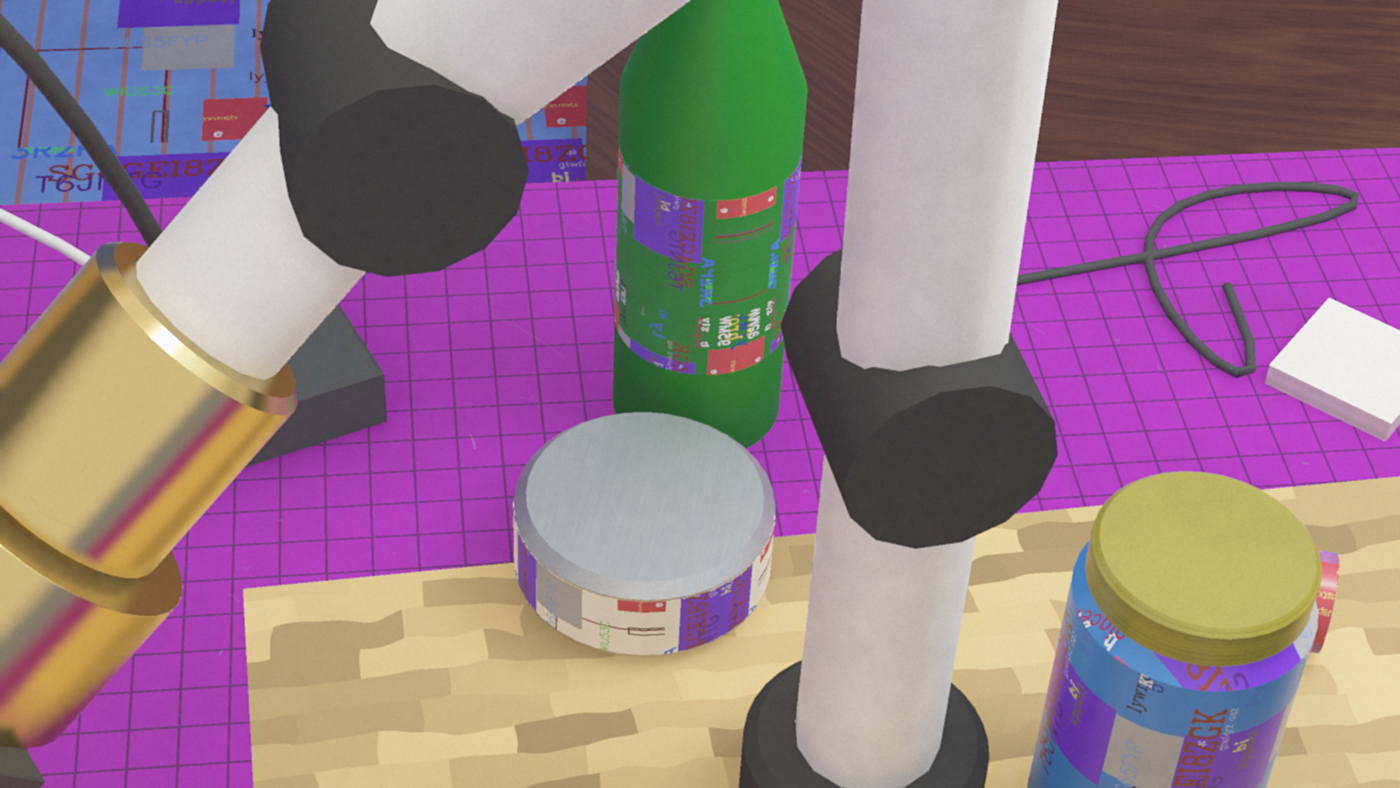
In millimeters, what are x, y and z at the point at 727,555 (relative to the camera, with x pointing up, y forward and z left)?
(-51, 775, -9)

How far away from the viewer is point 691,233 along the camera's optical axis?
2.584 feet

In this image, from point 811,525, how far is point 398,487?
0.466 ft

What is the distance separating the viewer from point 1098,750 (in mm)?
687

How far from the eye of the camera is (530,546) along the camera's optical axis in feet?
2.554

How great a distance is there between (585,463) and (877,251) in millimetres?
245

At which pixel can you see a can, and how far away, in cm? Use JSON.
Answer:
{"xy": [643, 534], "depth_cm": 78.0}

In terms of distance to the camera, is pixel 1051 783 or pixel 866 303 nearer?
pixel 866 303

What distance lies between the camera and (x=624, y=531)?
2.560ft

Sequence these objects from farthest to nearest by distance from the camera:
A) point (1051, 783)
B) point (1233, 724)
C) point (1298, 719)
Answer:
point (1298, 719)
point (1051, 783)
point (1233, 724)

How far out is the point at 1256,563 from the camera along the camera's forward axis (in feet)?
2.171

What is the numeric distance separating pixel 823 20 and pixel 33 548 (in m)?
1.402

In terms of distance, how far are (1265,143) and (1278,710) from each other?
1.617 m

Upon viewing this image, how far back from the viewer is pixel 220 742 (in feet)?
2.481

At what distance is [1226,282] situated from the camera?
93.3 cm

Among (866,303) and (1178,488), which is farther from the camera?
(1178,488)

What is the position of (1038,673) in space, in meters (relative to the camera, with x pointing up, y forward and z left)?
(-0.090, 0.790, -0.109)

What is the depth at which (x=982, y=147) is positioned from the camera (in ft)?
1.807
